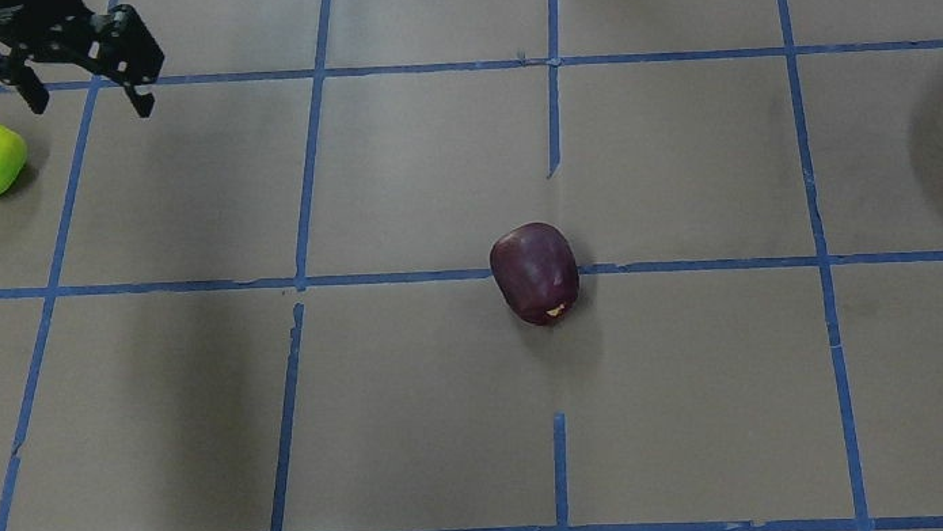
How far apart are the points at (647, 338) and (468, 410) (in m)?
0.17
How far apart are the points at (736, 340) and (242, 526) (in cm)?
45.6
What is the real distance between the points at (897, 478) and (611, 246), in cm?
32.1
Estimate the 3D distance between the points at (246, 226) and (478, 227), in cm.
22.6
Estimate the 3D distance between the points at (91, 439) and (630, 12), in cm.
66.9
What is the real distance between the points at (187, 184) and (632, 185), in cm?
44.2
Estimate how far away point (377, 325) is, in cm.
86.9
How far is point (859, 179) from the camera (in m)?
0.91
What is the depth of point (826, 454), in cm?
80.2
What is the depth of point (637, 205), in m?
0.91
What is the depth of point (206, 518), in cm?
80.3
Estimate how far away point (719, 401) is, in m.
0.83
